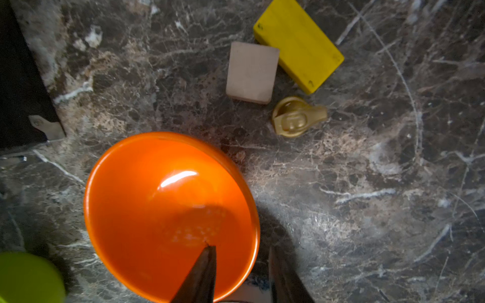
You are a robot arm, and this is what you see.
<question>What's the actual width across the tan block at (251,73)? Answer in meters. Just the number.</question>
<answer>0.030</answer>
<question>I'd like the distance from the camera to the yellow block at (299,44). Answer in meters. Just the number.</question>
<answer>0.114</answer>
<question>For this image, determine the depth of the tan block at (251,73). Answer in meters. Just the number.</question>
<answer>0.107</answer>
